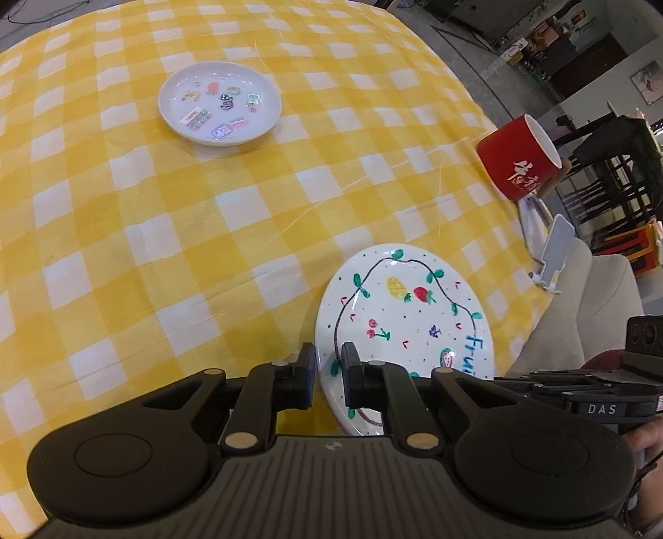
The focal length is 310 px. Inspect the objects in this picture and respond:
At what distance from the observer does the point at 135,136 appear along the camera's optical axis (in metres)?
0.17

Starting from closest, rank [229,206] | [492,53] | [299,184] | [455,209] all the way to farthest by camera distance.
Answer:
[229,206] < [299,184] < [455,209] < [492,53]

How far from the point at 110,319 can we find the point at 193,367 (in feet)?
0.18

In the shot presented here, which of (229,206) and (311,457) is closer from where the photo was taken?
(311,457)

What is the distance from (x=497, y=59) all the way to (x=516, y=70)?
22.03 inches

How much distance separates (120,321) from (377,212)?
193 mm

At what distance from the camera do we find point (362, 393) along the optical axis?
0.338 ft

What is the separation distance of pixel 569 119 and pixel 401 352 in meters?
3.46

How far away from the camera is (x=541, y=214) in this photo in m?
0.34

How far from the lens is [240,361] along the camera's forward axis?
0.517 feet

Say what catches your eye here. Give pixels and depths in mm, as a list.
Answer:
- yellow checked tablecloth (186, 231): 167 mm
- red mug (517, 159): 297 mm
- small white sticker plate (219, 103): 199 mm
- beige sofa (588, 290): 464 mm

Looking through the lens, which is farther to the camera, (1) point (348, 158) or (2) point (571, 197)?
(2) point (571, 197)

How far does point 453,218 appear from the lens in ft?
0.91

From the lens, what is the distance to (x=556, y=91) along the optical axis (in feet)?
10.41

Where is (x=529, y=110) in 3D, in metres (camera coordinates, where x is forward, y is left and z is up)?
(2.106, -1.802, 1.529)

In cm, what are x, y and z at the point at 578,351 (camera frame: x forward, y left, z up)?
(39.1, -41.8, -12.6)

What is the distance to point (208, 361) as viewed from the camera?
0.493ft

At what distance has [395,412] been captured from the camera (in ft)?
0.24
